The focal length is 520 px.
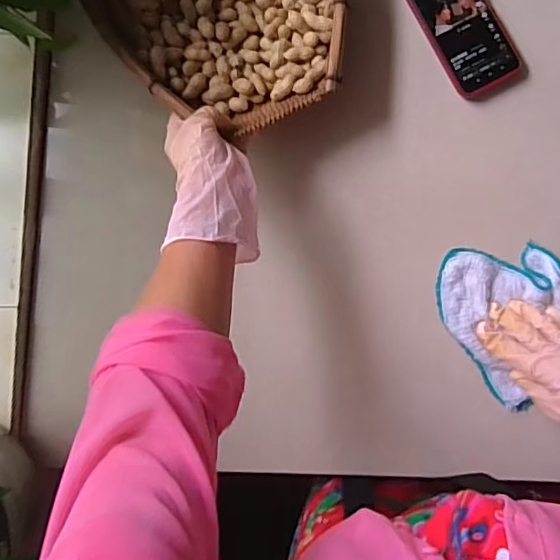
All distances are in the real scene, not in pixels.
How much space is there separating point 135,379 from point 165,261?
0.322 ft

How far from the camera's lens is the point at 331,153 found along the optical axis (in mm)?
570

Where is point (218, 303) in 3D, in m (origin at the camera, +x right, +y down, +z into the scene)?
(-0.043, 0.015, 0.408)

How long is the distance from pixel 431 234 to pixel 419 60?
19.9cm

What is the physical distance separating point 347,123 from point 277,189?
11.0 cm

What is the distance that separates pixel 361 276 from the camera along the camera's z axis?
586 millimetres

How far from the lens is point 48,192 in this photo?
65.7cm

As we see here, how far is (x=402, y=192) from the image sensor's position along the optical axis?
0.570 metres

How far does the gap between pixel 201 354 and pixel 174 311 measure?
0.109 ft

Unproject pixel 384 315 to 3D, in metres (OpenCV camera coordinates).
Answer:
(0.120, 0.038, 0.586)

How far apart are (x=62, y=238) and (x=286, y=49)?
0.364 meters

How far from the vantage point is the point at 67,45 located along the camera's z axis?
0.619 m

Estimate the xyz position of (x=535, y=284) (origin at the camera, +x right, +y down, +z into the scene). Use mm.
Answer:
(274, 6, 531)

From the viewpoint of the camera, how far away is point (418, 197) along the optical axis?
57.0cm

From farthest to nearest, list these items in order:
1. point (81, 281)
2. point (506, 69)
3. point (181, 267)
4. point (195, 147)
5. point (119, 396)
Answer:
1. point (81, 281)
2. point (506, 69)
3. point (195, 147)
4. point (181, 267)
5. point (119, 396)

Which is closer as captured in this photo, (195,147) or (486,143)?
(195,147)

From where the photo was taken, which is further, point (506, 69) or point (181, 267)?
point (506, 69)

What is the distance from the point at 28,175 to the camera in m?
0.606

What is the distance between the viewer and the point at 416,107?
1.797 ft

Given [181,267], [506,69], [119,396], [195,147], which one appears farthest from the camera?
[506,69]

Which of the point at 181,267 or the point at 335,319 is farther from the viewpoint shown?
the point at 335,319

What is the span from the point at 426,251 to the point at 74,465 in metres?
0.397

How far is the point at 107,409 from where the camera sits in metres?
0.335
